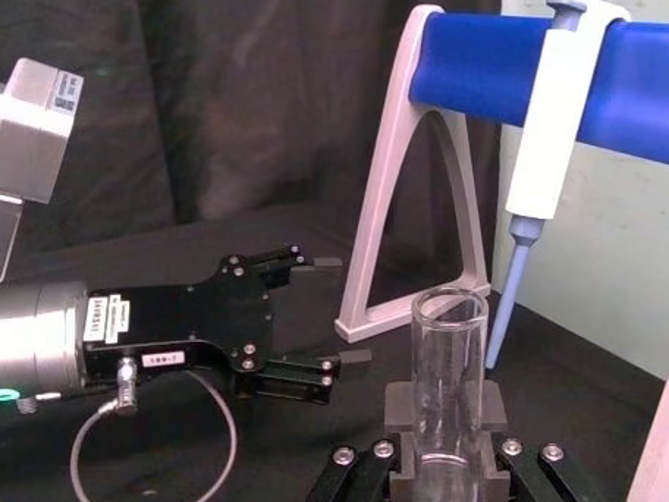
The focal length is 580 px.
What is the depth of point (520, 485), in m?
0.131
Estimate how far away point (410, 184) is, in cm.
92.4
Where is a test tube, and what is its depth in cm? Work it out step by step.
Position in the image: (449, 314)
Edges: (414, 402), (480, 402)
Apparent span = 480 - 414 = 66 px
Actual span ≈ 1.6 cm
Depth = focal length · actual span / apparent span = 580 · 1.6 / 66 = 14.1 cm
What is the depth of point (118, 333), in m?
0.295
